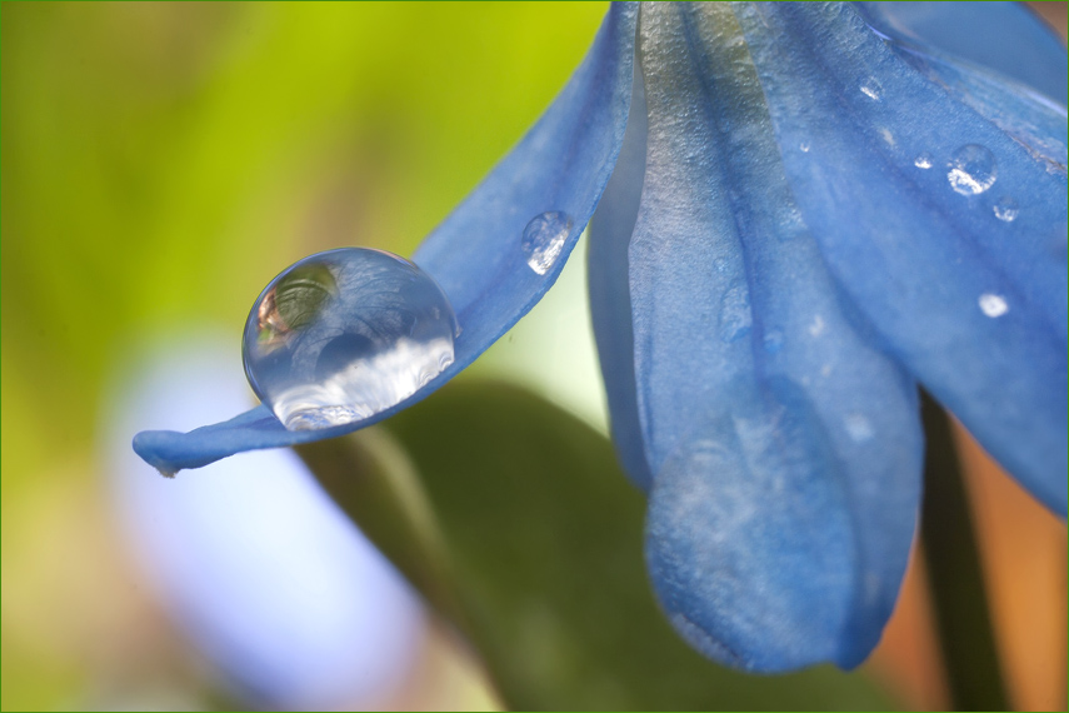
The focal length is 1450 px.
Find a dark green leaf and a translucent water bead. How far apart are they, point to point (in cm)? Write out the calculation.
Dark green leaf: pixel (539, 557), depth ~ 3.5 cm
Translucent water bead: pixel (345, 338), depth ~ 2.4 cm
Difference across the image ~ 0.6 cm
Depth difference = 3.5 - 2.4 = 1.1 cm
Total distance = sqrt(difference across the image**2 + depth difference**2) = sqrt(0.6**2 + 1.1**2) = 1.3 cm
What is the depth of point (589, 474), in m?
0.036
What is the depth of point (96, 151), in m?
0.045
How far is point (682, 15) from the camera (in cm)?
2.7
